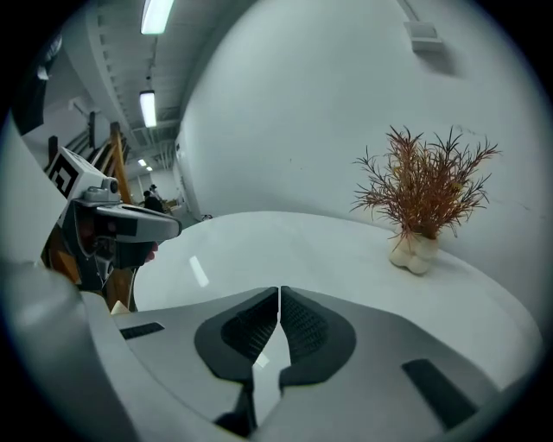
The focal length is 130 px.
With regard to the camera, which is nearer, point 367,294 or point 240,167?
point 367,294

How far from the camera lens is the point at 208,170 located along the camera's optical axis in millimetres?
1353

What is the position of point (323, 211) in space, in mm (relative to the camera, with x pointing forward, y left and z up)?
(514, -174, 55)

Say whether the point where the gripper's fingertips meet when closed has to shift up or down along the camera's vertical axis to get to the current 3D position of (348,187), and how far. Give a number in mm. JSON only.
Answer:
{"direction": "up", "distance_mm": 179}

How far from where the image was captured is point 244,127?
66.1cm

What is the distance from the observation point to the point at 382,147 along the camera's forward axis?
0.934 ft

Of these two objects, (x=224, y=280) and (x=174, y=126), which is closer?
(x=224, y=280)

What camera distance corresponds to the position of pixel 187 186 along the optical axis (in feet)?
8.972

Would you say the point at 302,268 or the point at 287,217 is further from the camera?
the point at 287,217

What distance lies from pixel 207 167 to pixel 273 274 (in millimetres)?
1577

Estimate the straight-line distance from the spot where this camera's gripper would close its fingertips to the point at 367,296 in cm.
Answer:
18.7

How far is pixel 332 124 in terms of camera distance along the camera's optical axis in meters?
0.357

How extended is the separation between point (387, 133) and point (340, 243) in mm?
341

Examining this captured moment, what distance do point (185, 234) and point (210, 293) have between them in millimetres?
374

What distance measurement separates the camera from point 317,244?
1.116 feet

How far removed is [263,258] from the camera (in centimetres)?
31.2

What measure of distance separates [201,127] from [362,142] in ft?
5.411

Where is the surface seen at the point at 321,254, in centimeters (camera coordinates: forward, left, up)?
(30.2, -9.9, -7.1)

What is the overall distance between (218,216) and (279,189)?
1.293 metres

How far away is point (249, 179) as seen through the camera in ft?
2.673

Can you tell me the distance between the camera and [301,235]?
39.2cm

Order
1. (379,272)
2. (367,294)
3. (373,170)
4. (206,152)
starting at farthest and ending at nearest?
1. (206,152)
2. (373,170)
3. (379,272)
4. (367,294)

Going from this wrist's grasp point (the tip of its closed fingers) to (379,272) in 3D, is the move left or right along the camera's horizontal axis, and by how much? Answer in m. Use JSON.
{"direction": "right", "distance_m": 0.209}

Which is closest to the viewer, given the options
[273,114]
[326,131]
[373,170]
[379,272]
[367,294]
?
[367,294]

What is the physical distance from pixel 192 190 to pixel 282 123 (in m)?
2.808

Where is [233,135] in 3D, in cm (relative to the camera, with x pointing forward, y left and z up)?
(76.8, 32.0, 60.9)

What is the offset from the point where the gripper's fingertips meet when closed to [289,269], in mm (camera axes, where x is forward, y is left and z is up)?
(164, -25, -43)
